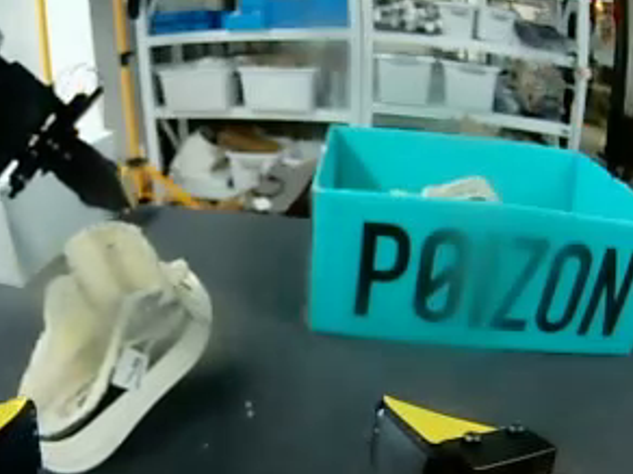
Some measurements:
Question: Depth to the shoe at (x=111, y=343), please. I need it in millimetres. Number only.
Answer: 315

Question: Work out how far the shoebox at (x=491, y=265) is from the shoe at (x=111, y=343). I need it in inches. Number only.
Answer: 13.5

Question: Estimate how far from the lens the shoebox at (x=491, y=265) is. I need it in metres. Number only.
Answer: 0.419

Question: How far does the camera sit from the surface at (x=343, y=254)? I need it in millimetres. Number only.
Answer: 435

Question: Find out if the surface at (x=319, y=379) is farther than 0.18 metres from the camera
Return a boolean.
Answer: true

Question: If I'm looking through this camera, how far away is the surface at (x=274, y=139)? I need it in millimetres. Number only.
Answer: 2875

